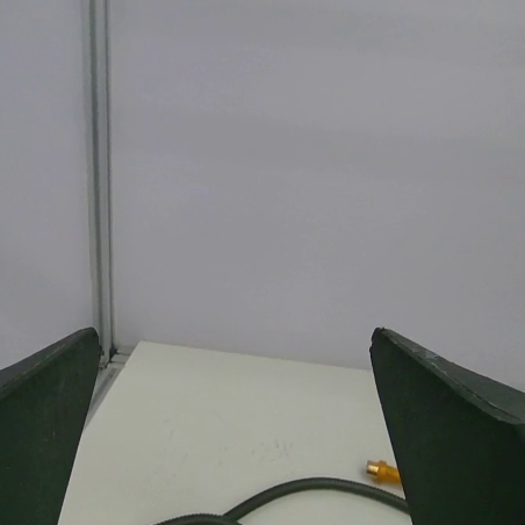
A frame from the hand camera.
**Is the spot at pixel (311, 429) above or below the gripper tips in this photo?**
below

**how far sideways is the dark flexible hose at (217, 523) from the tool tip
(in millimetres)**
left 21

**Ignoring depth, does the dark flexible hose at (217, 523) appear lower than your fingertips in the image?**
yes

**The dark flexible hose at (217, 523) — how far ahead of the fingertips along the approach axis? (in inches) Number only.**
1

